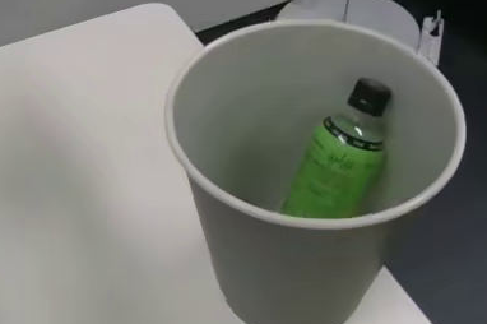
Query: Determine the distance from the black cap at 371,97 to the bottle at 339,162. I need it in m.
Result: about 0.059 meters
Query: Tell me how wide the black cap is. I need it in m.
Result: about 0.028 meters
